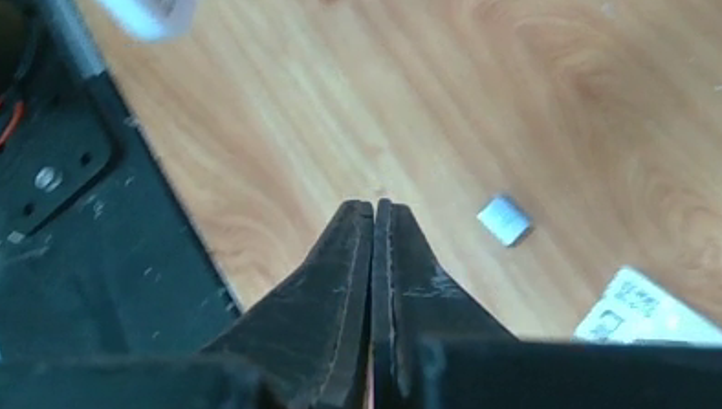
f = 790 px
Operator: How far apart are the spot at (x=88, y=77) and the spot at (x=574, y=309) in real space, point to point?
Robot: I'd say 0.263 meters.
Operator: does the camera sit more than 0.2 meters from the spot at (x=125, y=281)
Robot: Yes.
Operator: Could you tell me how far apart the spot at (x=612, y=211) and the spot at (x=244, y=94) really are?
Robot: Around 0.174 meters, point to point.
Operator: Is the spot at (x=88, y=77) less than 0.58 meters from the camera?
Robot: Yes.
